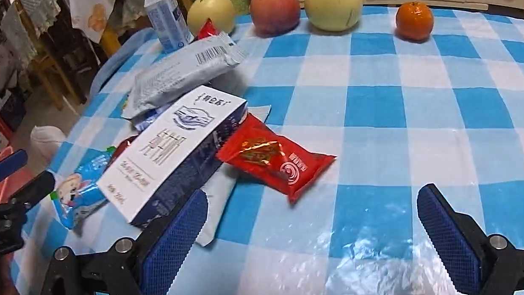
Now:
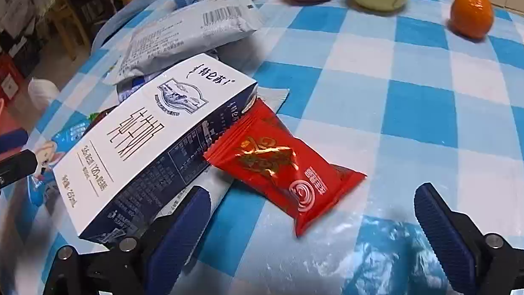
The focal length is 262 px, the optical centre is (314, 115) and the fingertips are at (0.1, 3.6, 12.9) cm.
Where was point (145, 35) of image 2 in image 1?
[150, 76]
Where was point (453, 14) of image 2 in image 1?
[398, 23]
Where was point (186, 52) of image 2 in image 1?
[188, 86]
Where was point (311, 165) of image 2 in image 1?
[293, 152]
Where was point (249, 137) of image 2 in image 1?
[247, 139]
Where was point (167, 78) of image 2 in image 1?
[179, 106]
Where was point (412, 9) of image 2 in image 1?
[364, 25]
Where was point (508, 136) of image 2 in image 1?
[452, 112]
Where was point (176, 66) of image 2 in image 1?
[183, 97]
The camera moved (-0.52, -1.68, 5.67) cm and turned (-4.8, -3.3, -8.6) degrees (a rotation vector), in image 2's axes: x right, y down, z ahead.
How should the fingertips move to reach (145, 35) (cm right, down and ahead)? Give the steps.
In image 1: (150, 76)
Lens distortion: too large to triangulate
Depth ≈ 18.6 cm
Right of the camera ≈ -14.8 cm
Down from the camera ≈ -7.1 cm
From the fingertips = (right, down, depth) - fingertips = (-14.8, -7.1, 18.6) - (0.1, 3.6, 12.9) = (-14.9, -10.7, 5.7) cm
Between the fingers? no
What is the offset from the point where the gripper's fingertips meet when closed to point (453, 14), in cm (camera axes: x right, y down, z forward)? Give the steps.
In image 1: (398, 23)
Lens distortion: too large to triangulate
Depth ≈ 24.0 cm
Right of the camera ≈ 15.1 cm
Down from the camera ≈ -11.0 cm
From the fingertips = (right, down, depth) - fingertips = (15.1, -11.0, 24.0) - (0.1, 3.6, 12.9) = (15.0, -14.6, 11.1) cm
Between the fingers? no
